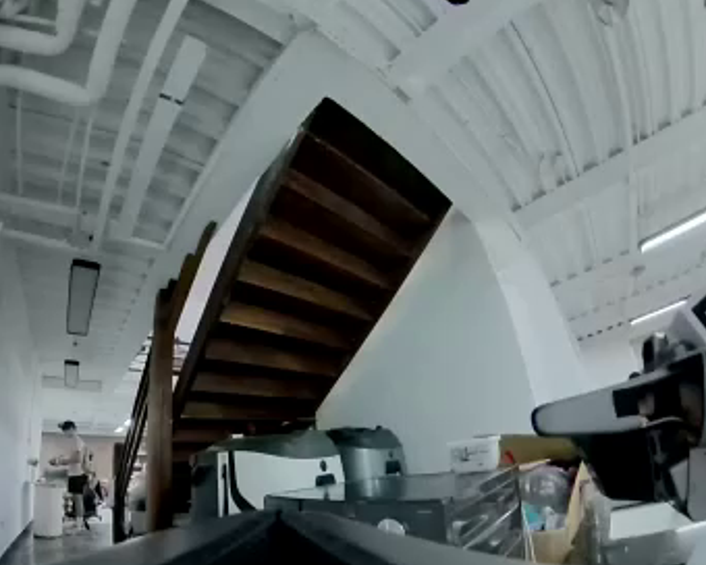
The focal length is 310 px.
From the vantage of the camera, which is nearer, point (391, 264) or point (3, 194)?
point (3, 194)

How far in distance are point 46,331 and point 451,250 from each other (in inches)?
165.62

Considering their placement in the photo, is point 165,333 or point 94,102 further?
point 165,333

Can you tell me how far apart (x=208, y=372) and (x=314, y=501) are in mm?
1531

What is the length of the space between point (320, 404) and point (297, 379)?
1.054 feet

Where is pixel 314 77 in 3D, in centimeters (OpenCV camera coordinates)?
(-12.2, -87.6, 128.8)

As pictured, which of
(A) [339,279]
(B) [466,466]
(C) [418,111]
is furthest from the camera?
(A) [339,279]

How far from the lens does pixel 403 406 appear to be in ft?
6.883

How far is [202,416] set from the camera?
1.882 m

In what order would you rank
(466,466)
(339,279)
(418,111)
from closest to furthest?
(466,466) → (418,111) → (339,279)

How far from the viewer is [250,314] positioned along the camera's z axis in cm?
183.4

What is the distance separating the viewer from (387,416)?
213.9 centimetres

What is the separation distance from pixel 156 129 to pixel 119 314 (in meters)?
2.345

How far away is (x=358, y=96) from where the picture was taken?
1404 mm

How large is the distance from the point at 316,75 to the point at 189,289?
143.1cm

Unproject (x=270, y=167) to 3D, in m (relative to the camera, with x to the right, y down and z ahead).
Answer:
(-0.397, -0.607, 1.599)

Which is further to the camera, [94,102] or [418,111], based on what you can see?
[418,111]

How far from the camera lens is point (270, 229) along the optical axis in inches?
65.60

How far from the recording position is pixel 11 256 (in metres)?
1.474

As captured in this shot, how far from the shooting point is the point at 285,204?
169.0cm

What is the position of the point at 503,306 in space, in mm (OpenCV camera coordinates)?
(938, 119, 1972)

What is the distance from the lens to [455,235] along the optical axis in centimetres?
235.1

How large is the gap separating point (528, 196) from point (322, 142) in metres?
1.760
